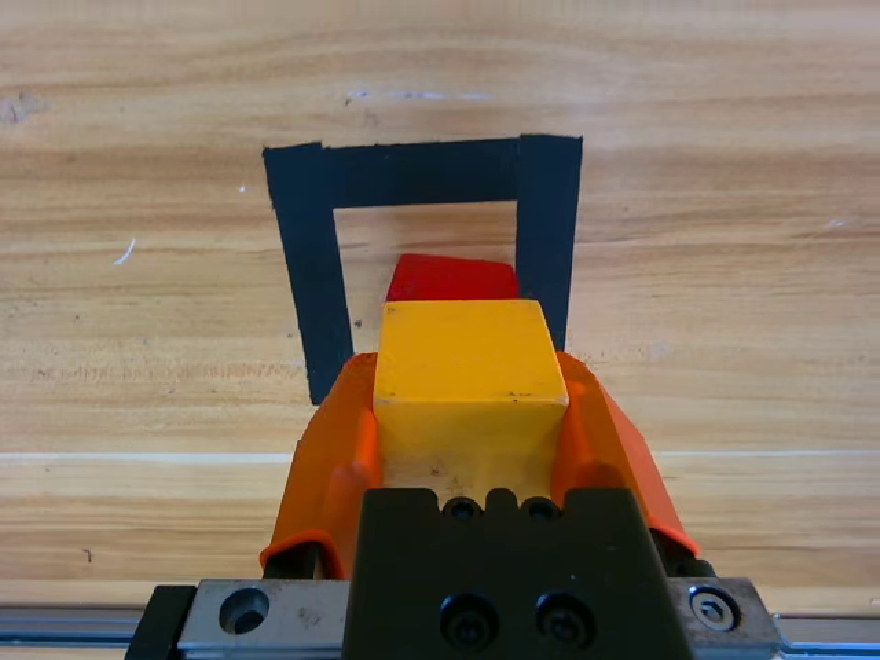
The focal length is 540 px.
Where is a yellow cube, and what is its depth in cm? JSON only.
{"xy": [469, 395], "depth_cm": 11.8}
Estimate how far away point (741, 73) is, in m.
0.157
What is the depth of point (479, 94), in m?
0.163
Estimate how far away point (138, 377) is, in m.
0.222
